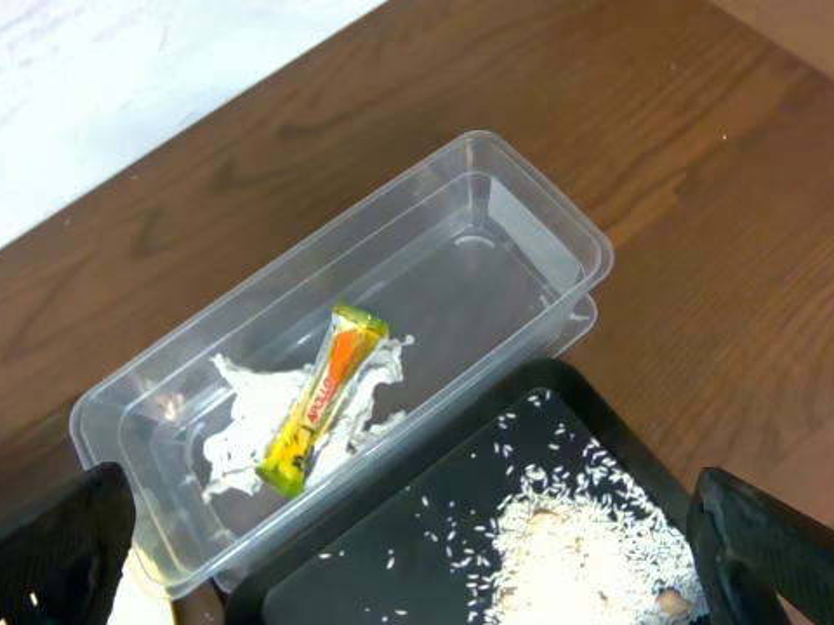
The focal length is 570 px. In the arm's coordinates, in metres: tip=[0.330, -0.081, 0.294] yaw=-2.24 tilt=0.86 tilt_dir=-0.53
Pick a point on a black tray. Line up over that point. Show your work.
Black tray: at (325, 582)
Where the gripper would land: (477, 552)
Offset right in the image ≈ -0.100 m
Offset up in the image ≈ -0.019 m
Image right, in the arm's axes = (cos(yaw), sin(yaw)) = (cos(-2.24), sin(-2.24)) = (-0.620, -0.784)
Image up, in the arm's axes = (-sin(yaw), cos(yaw)) = (0.784, -0.620)
Move = offset right × image right + offset up × image up = -0.100 × (-0.620, -0.784) + (-0.019) × (0.784, -0.620) = (0.047, 0.090) m
New position = tip + move = (0.330, -0.081) + (0.047, 0.090) = (0.377, 0.009) m
Length of the move = √(0.047² + 0.090²) = 0.102 m
Already lined up (within 0.02 m)? 0.102 ≥ 0.02, so no
